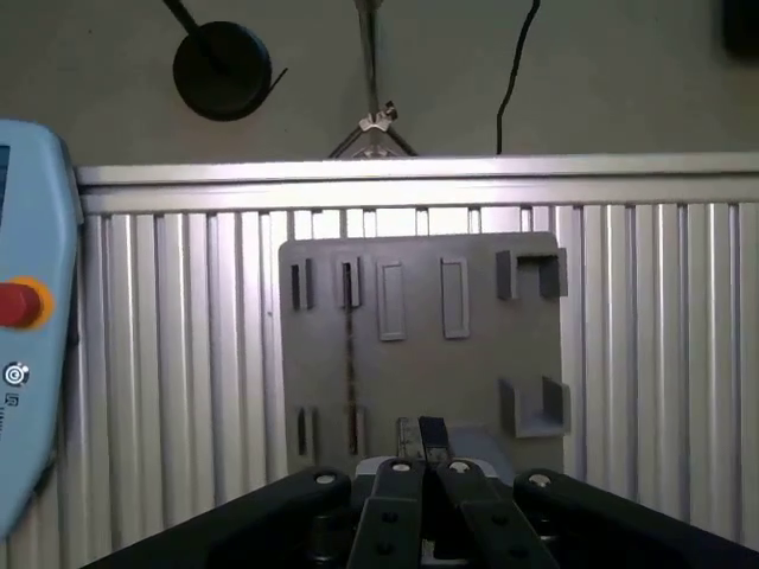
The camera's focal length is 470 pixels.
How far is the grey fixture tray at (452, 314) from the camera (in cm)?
35.0
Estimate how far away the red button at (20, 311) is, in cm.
31.3
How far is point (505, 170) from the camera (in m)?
0.35
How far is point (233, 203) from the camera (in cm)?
35.2
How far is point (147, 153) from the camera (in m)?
1.17
